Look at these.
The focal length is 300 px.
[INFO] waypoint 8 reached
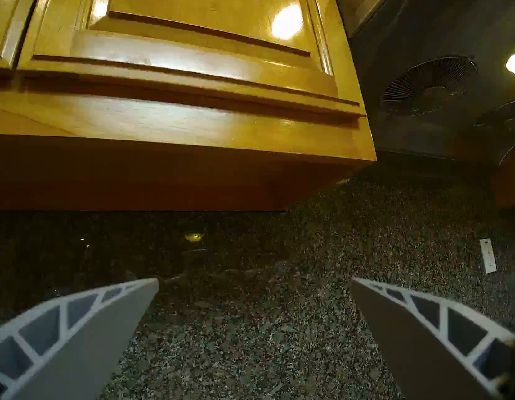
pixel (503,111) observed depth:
72 centimetres
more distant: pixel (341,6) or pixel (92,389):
pixel (341,6)
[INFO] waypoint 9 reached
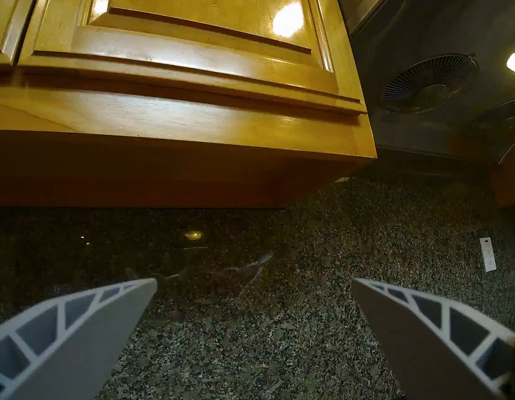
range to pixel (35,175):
34 centimetres
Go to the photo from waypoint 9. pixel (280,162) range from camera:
42 centimetres
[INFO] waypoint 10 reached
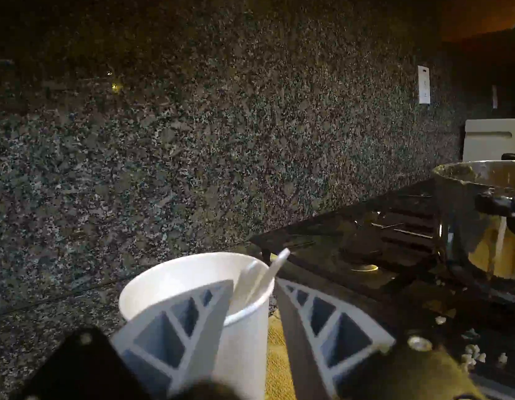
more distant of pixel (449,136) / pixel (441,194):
pixel (449,136)
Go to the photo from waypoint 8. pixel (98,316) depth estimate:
8 centimetres
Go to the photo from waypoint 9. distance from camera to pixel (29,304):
43 centimetres
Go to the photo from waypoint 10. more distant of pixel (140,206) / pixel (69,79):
pixel (140,206)
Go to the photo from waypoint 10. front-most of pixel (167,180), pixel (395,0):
pixel (167,180)
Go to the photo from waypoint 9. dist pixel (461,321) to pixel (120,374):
54 centimetres
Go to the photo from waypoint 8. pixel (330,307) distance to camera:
64 centimetres
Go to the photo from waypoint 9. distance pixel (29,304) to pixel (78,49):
40 centimetres
